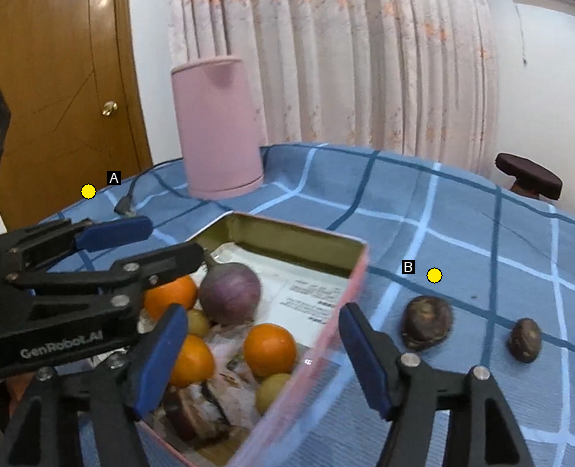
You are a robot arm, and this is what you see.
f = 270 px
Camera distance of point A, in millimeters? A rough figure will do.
About 882 mm from the camera.

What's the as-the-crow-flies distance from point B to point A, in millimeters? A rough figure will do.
Estimated: 1195 mm.

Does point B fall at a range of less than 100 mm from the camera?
no

